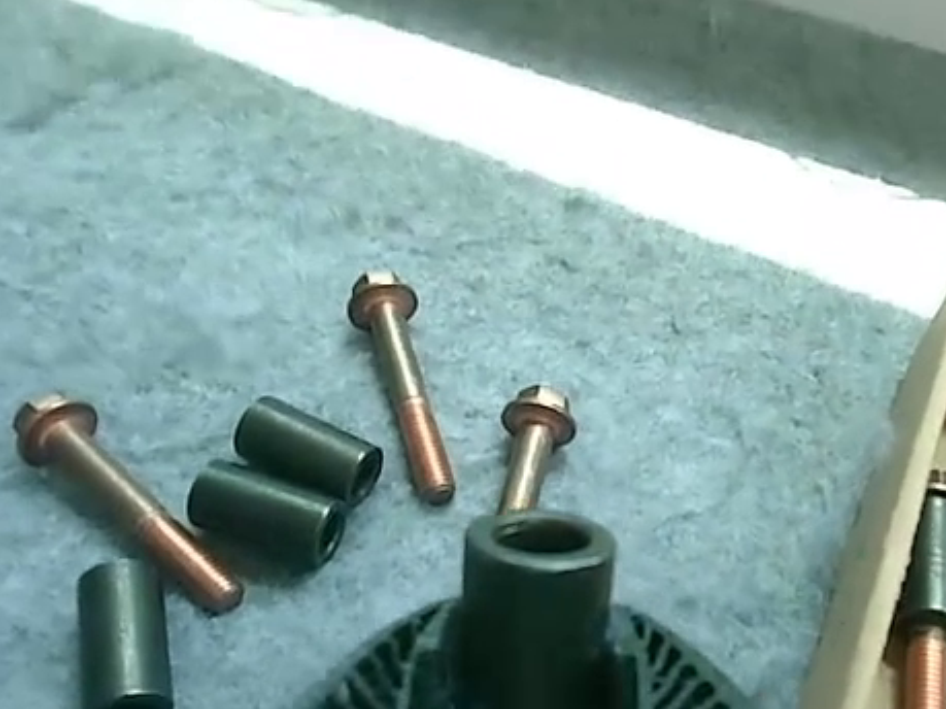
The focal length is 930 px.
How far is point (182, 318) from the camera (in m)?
0.276
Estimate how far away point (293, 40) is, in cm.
37.0
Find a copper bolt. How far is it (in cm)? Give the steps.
Position in the image: (54, 427)
Edges: (23, 404), (242, 586)
Size in the image = sqrt((242 - 23)^2 + (586 - 404)^2) = 285 px
Actual size: about 7.3 cm
Depth = focal length * actual size / size in the image = 930 * 7.3 / 285 = 23.8 cm
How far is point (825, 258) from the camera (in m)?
0.322
